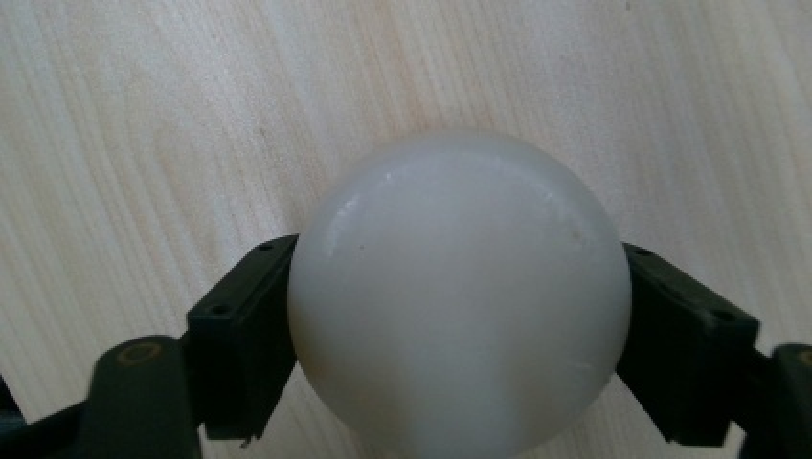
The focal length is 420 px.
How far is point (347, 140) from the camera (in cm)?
10.5
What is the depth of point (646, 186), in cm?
10.6
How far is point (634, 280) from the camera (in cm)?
7.8
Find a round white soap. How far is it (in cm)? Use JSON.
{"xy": [460, 293], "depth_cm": 6.9}
